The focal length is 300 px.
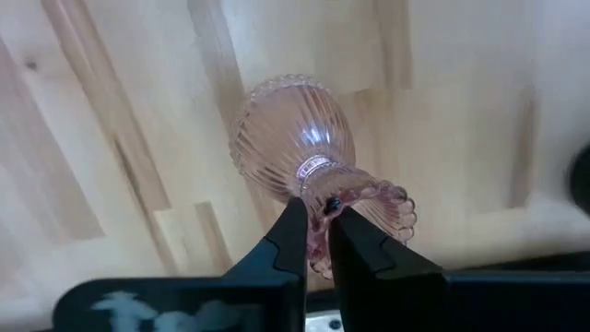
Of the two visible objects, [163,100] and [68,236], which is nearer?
[163,100]

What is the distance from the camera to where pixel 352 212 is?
9.3cm

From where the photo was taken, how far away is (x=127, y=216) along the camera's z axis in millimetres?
212

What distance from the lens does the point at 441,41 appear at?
0.553ft

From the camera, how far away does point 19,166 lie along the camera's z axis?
199 millimetres

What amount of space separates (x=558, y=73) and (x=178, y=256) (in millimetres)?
275

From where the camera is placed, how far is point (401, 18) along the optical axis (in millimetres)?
164

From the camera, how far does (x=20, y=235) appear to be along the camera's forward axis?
0.219 meters

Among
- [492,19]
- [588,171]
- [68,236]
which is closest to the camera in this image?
[492,19]

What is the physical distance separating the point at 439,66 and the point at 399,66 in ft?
0.076

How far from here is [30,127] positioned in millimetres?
189

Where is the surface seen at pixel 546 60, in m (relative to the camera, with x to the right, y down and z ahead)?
(0.146, -0.061, 0.171)

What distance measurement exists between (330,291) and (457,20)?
0.203m

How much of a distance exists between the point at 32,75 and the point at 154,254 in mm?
139

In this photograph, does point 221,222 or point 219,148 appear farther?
point 221,222

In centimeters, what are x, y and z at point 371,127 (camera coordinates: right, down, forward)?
(4.9, -2.4, 18.7)

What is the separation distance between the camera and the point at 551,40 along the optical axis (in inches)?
6.59

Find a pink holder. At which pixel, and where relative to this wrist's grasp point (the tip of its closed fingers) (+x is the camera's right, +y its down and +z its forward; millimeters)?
(295, 148), offset (-10, -26, 24)
